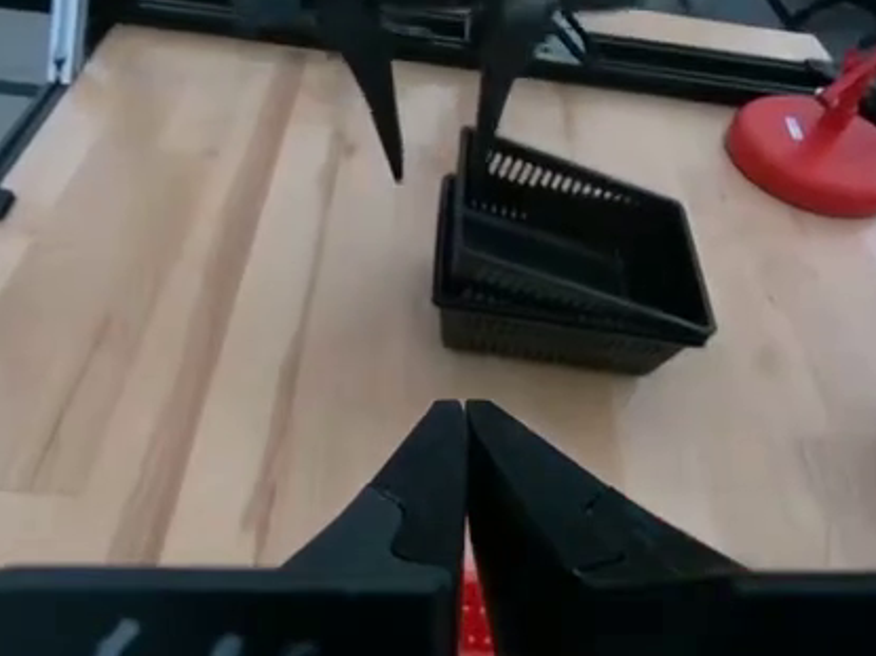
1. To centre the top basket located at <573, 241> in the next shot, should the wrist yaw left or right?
right
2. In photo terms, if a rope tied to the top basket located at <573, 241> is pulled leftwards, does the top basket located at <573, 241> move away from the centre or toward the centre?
toward the centre
